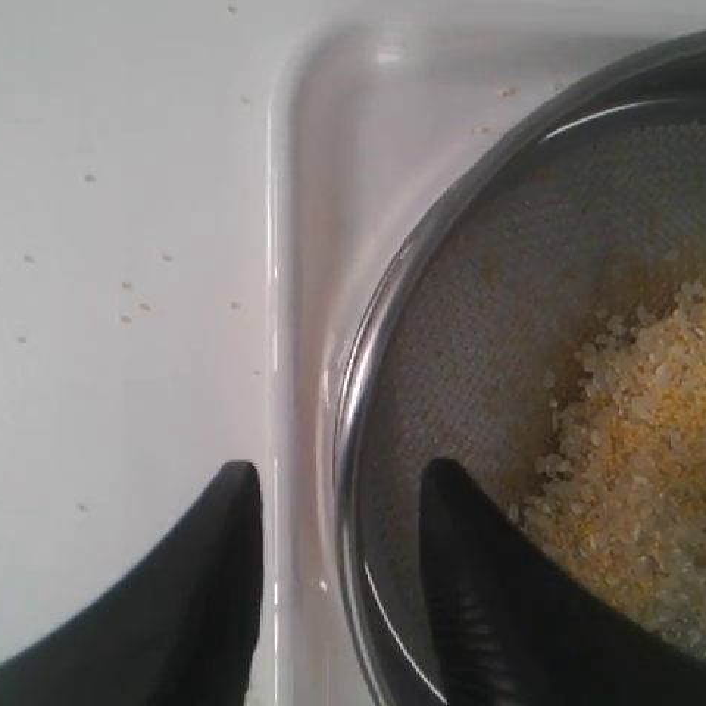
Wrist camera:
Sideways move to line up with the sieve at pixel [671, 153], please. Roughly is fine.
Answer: Right 9 centimetres.
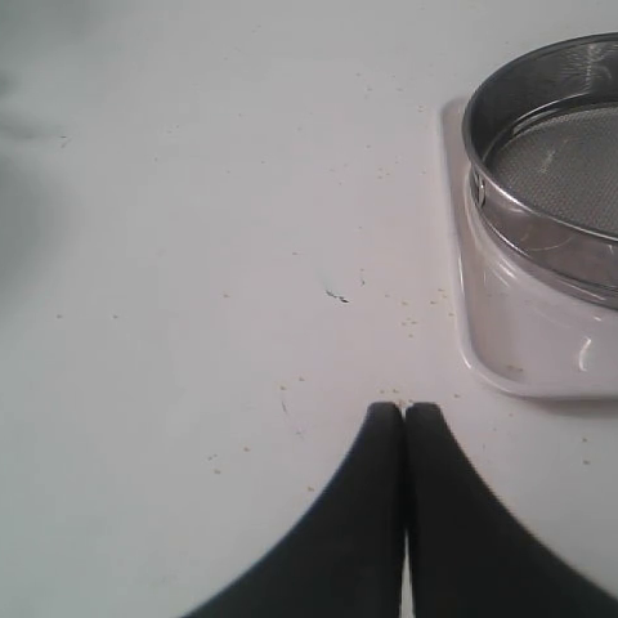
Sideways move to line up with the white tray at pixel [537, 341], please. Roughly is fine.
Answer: Right 7 centimetres.
